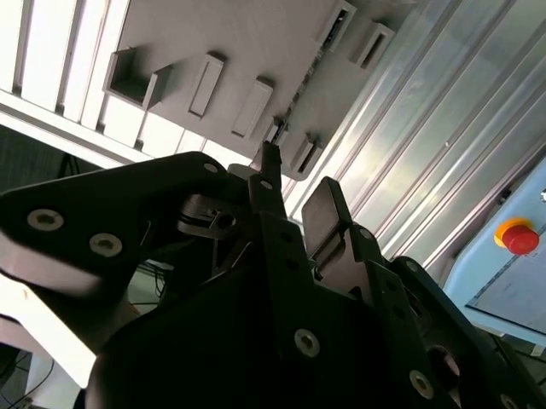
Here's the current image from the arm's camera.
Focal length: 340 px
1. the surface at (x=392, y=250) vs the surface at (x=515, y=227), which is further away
Probably the surface at (x=392, y=250).
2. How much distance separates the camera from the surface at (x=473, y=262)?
That's 36.6 centimeters.
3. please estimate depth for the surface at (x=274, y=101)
About 31.2 centimeters from the camera.
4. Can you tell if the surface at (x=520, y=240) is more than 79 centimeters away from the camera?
No
